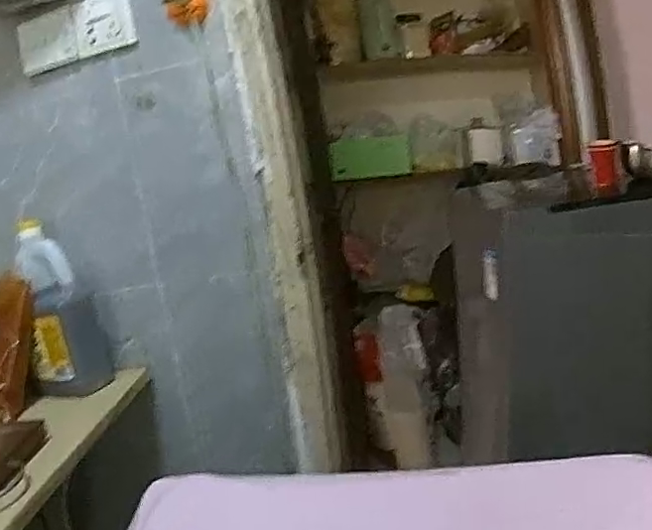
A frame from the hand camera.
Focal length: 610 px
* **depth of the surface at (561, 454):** 4.0 feet.
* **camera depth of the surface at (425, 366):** 5.8 feet.
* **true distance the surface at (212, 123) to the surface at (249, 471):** 1.7 feet.
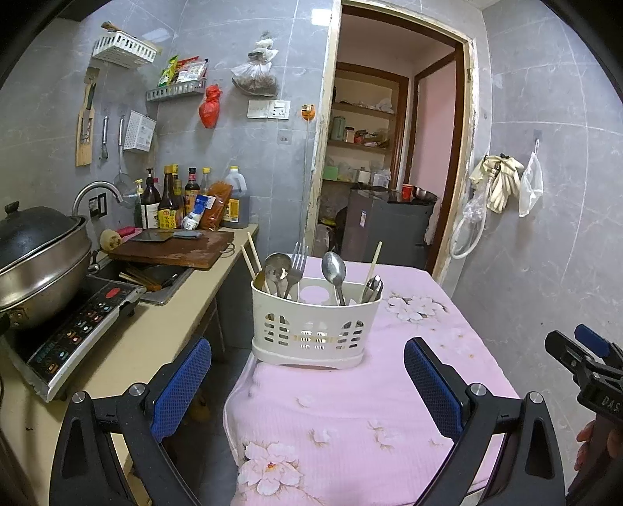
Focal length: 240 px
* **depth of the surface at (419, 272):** 2.4 feet.
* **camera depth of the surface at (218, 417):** 2.9 feet.
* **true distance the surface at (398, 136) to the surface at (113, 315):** 7.8 feet.
